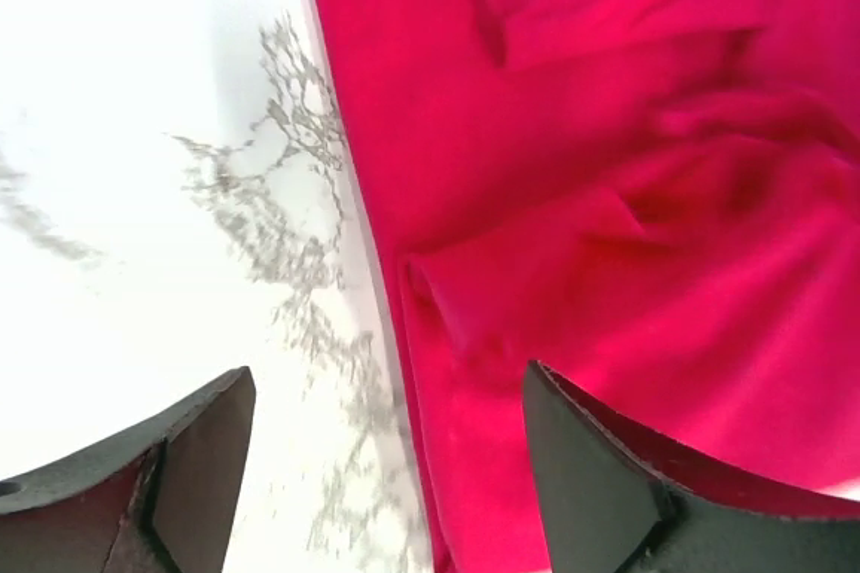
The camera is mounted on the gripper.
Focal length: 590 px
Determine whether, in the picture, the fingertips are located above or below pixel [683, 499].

above

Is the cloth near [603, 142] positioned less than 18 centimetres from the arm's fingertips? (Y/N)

Y

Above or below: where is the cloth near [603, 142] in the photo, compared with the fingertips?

above

